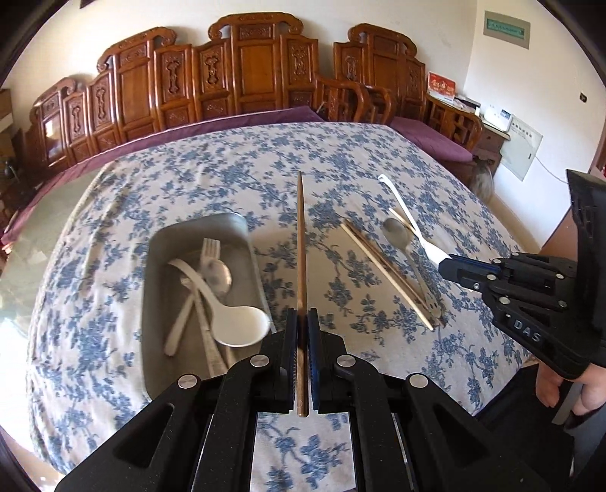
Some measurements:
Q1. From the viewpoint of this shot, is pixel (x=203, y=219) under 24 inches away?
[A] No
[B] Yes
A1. [B] Yes

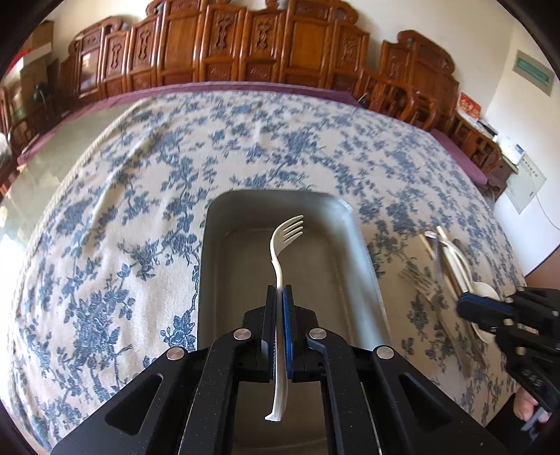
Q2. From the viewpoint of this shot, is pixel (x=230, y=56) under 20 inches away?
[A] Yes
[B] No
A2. [B] No

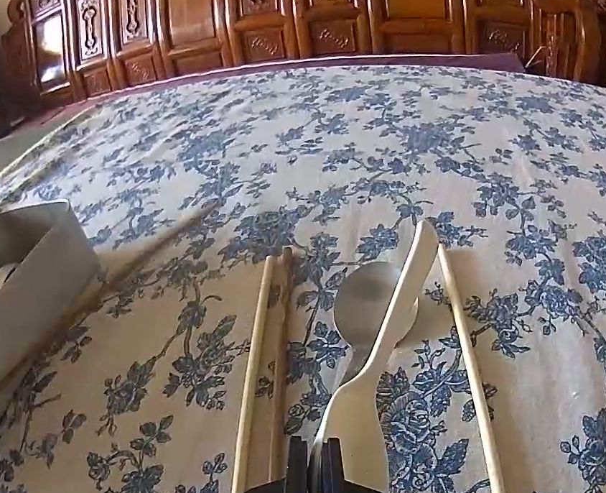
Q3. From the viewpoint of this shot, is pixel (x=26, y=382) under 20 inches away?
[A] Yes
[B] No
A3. [A] Yes

